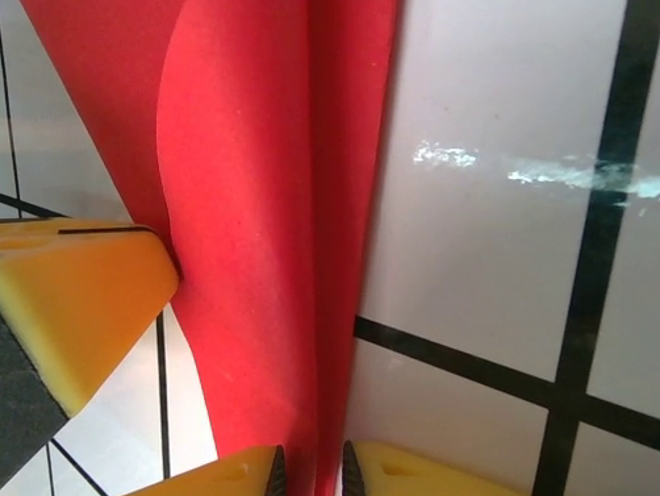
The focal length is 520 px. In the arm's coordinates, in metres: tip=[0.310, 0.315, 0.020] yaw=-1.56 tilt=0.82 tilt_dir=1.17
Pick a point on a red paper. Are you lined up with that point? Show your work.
Red paper: at (222, 79)
Where the gripper would land if lowered vertically: (318, 468)
Gap right in the image ≈ -0.006 m
Gap up in the image ≈ 0.066 m
Image right, in the arm's axes = (cos(yaw), sin(yaw)) = (cos(-1.56), sin(-1.56)) = (0.011, -1.000)
Image up, in the arm's axes = (-sin(yaw), cos(yaw)) = (1.000, 0.011)
Move = gap right × image right + gap up × image up = -0.006 × (0.011, -1.000) + 0.066 × (1.000, 0.011) = (0.066, 0.007) m
Target = tip + move = (0.310, 0.315) + (0.066, 0.007) = (0.376, 0.322) m
Distance to move = √(0.066² + 0.007²) = 0.066 m
Lined up (within 0.02 m)? 0.066 ≥ 0.02, so no
